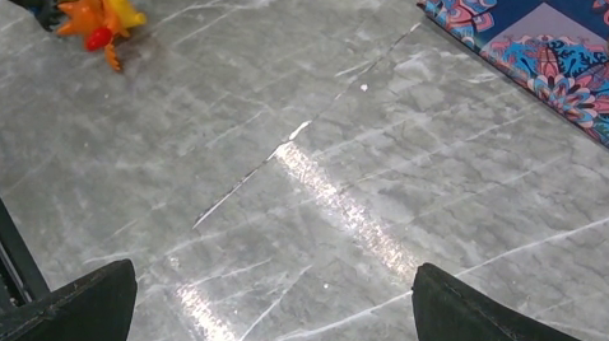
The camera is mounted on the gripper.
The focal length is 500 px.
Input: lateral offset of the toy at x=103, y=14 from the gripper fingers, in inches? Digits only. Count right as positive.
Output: -5.5
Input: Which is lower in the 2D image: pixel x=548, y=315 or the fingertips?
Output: Pixel x=548, y=315
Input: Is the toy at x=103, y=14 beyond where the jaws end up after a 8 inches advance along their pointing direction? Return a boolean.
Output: True
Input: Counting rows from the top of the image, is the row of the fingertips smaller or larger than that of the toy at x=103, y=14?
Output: Larger
